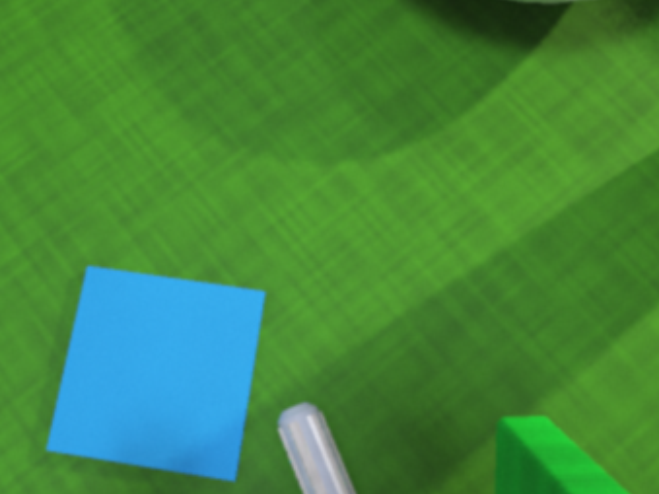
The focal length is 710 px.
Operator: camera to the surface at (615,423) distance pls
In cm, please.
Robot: 27.3
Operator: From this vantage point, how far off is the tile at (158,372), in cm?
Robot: 26.5
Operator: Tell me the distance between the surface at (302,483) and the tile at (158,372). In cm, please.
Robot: 6.7
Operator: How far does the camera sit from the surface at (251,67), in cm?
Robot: 30.5
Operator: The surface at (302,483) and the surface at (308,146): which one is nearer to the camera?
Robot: surface at (302,483)
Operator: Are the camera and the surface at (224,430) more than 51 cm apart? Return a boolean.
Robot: False
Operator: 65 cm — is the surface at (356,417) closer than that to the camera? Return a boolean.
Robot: True
